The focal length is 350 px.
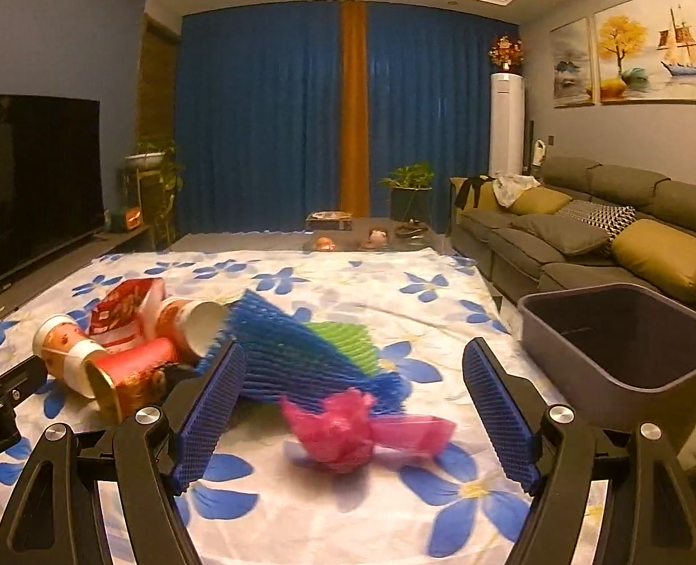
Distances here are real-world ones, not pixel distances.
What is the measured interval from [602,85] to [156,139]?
3407mm

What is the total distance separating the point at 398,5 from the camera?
2.601 metres

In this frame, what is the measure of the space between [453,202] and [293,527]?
9.532ft

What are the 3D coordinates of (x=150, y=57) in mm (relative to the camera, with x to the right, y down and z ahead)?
(-1779, -1964, 2217)

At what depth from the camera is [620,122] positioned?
1.661 meters

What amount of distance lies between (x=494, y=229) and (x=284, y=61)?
248.5 centimetres

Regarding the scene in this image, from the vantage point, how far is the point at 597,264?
1.438 metres

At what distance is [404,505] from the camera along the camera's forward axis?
0.193 meters

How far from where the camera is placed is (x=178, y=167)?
2.292 meters

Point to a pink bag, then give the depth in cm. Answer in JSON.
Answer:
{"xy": [349, 425], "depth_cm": 21.3}

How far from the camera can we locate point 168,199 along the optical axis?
2.228 m

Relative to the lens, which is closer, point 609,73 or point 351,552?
point 351,552

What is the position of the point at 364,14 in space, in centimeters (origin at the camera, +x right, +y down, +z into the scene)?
(15.9, -261.2, 263.7)

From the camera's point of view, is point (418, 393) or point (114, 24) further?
point (114, 24)

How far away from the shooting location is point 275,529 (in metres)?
0.173

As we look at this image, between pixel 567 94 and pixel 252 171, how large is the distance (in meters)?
3.036

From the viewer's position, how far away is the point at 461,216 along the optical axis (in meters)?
2.591

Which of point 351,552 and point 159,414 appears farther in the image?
point 351,552
